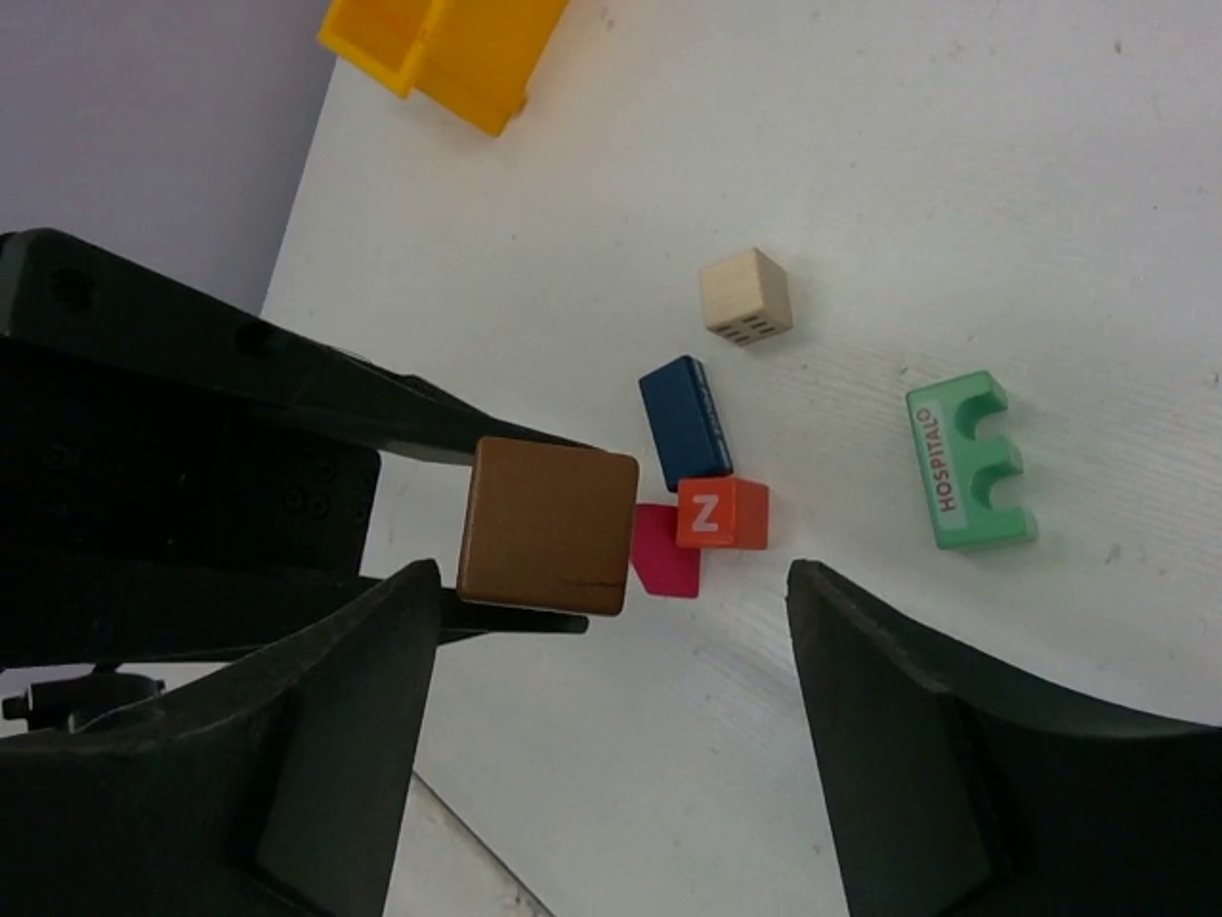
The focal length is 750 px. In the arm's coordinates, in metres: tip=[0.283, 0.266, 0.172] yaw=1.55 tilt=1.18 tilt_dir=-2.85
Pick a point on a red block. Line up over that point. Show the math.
Red block: at (659, 560)
Where the gripper would land: (619, 560)
Gap right in the picture ≈ -0.099 m, after correcting for the viewing angle (in raw pixels, the point is right of the landing spot)
Gap up in the picture ≈ 0.016 m
Picture right, in the arm's axes = (cos(yaw), sin(yaw)) = (cos(1.55), sin(1.55)) = (0.021, 1.000)
Picture up, in the arm's axes = (-sin(yaw), cos(yaw)) = (-1.000, 0.021)
Move = gap right * picture right + gap up * picture up = -0.099 * (0.021, 1.000) + 0.016 * (-1.000, 0.021) = (-0.018, -0.099) m
Goal = tip + move = (0.283, 0.266) + (-0.018, -0.099) = (0.265, 0.167) m
Length of the move = sqrt((-0.018)^2 + (-0.099)^2) = 0.101 m
Lined up before the move (within 0.02 m)? 0.101 >= 0.02, so no
